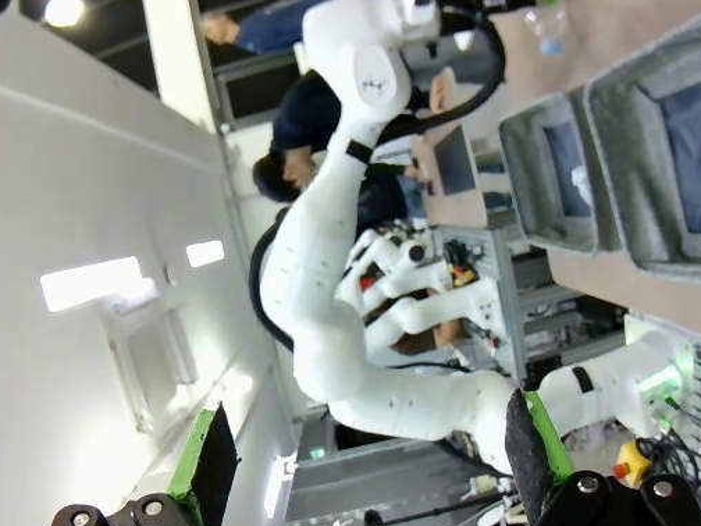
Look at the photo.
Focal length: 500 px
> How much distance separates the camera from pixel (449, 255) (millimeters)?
Around 2489 mm.
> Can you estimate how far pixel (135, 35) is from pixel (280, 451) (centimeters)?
496.9 cm
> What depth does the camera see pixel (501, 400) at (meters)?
That's 0.747 m.
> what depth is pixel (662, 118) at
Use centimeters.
Roughly 48.3 cm from the viewpoint.
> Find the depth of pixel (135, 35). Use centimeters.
Approximately 525.7 cm.
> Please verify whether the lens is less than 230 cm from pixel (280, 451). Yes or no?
no
